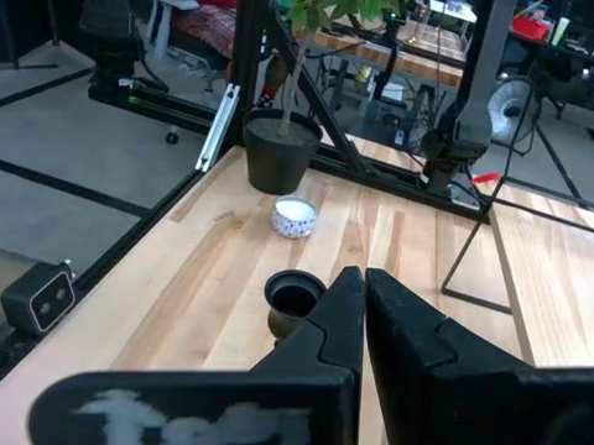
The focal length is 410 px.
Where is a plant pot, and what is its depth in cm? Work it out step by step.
Pixel: (279, 153)
Endpoints: (244, 135), (307, 165)
Size in the image = sqrt((307 - 244)^2 + (165 - 135)^2) = 70 px
True size: about 10.0 cm
Depth = focal length * true size / size in the image = 410 * 10.0 / 70 = 58.6 cm
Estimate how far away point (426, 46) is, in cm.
163.4
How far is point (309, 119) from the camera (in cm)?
64.1
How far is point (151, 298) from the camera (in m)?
0.422
